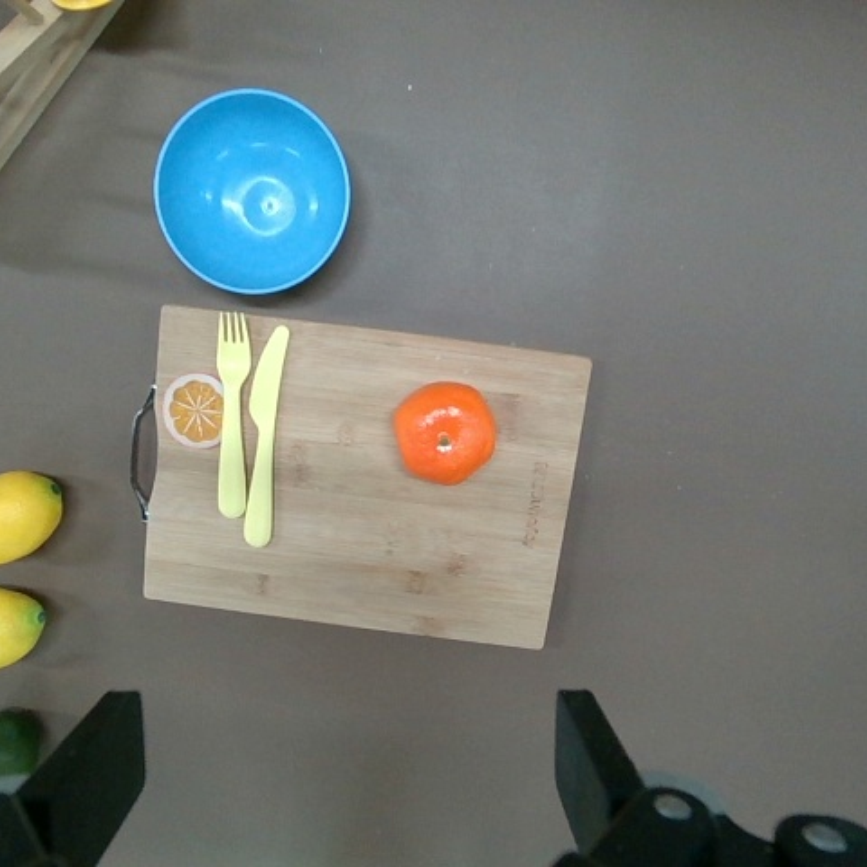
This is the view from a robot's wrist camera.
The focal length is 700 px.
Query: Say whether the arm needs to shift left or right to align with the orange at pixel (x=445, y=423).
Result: right
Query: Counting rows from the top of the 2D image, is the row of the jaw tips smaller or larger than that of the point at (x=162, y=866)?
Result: smaller
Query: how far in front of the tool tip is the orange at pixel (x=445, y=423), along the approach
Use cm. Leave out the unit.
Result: 32.1
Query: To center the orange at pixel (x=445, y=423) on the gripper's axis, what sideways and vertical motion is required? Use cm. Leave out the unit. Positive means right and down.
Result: [4.3, -4.6]
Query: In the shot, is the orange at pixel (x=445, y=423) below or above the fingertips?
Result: above
